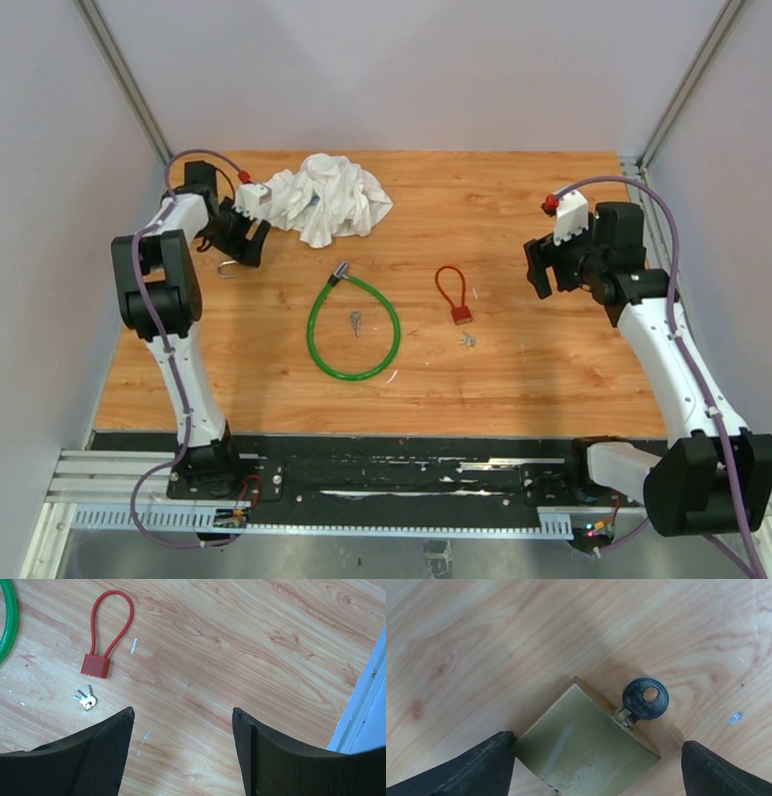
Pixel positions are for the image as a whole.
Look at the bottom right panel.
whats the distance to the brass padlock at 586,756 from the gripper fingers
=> I estimate 1.2 centimetres.
